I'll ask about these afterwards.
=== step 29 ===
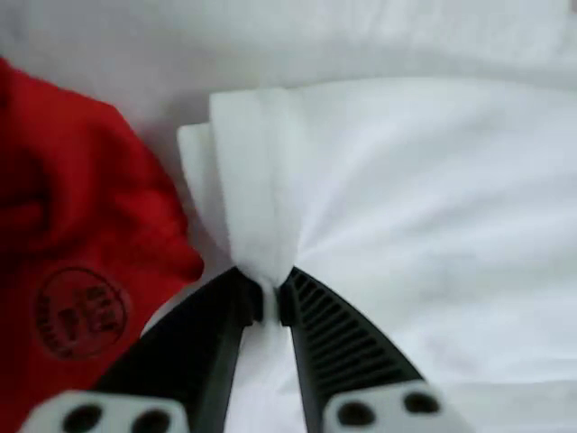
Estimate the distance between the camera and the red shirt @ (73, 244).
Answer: Around 11.0 centimeters
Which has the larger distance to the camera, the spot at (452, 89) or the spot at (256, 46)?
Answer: The spot at (452, 89)
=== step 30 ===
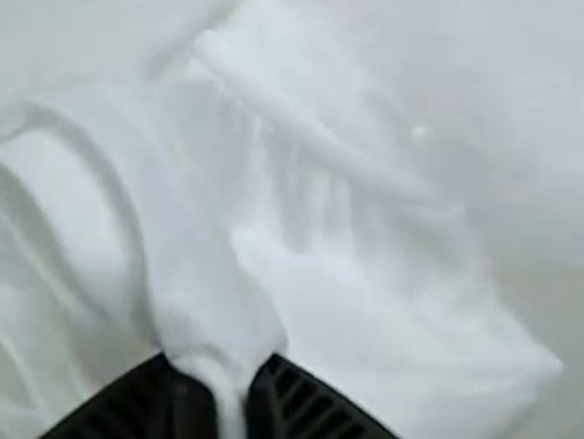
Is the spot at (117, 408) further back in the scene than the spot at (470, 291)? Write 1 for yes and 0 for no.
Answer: 0
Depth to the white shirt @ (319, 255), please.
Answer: Around 20.7 centimeters
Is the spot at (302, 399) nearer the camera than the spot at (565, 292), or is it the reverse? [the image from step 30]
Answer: The spot at (302, 399)
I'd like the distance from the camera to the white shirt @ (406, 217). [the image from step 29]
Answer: Around 14.6 centimeters
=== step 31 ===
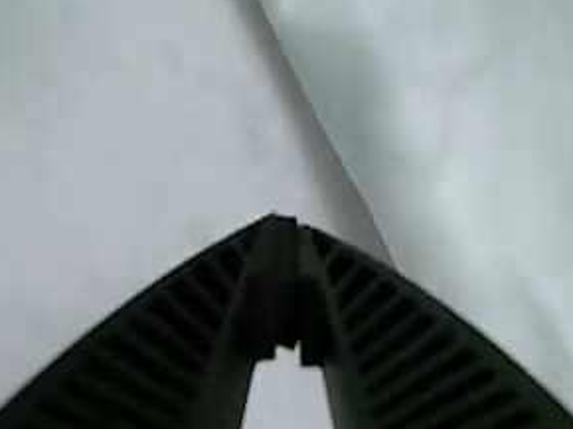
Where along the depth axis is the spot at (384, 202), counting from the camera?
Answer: Around 21.8 centimeters
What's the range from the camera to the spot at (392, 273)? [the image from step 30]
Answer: Around 20.9 centimeters
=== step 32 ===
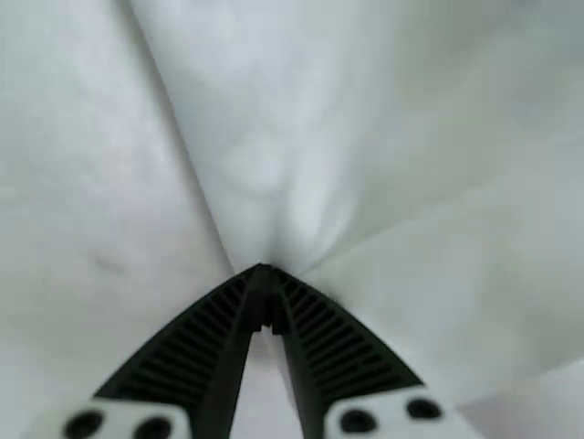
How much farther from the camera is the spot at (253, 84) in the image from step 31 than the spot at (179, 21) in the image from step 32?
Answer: 9.3 centimeters
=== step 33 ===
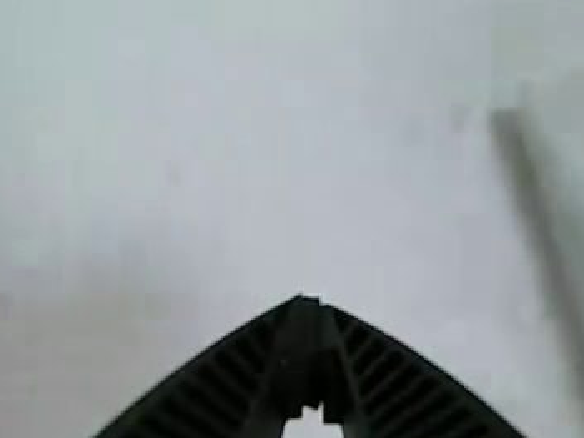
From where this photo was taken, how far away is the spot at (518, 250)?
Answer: Around 21.6 centimeters
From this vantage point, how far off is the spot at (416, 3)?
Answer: Around 24.8 centimeters
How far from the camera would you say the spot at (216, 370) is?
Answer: Around 11.0 centimeters
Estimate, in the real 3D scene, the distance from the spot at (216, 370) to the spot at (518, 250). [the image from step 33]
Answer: Around 13.2 centimeters
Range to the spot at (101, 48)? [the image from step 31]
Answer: Around 20.9 centimeters
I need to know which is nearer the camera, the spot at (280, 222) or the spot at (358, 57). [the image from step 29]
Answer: The spot at (358, 57)
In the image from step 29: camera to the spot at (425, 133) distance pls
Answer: Around 13.3 centimeters
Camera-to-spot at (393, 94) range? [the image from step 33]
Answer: Around 23.9 centimeters
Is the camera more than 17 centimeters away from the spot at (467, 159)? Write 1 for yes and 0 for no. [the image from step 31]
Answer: 1
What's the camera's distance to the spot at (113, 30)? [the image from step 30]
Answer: Around 22.5 centimeters
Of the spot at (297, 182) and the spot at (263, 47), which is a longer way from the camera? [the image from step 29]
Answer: The spot at (297, 182)
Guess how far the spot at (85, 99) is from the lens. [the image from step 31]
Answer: Around 21.4 centimeters
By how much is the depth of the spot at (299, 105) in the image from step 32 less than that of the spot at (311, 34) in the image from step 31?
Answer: 8.2 centimeters
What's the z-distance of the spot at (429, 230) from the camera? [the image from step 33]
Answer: Around 22.3 centimeters
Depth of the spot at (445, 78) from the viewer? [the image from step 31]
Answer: Around 20.7 centimeters
